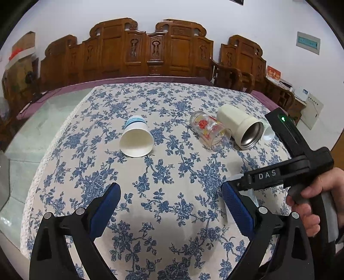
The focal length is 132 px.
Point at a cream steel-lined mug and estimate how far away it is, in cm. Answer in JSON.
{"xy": [241, 127], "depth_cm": 29.1}
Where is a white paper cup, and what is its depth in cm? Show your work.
Position in the image: (136, 137)
Edges: (123, 132), (154, 143)
Apparent size = sqrt((154 - 123)^2 + (143 - 132)^2) = 33 px
Real size: about 6.6 cm
Depth = focal length * real size / apparent size = 132 * 6.6 / 33 = 26.4 cm
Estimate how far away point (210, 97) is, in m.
0.574
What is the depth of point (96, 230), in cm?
6.4
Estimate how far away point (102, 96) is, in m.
0.494
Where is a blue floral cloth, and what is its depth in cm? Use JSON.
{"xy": [172, 172], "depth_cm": 25.9}
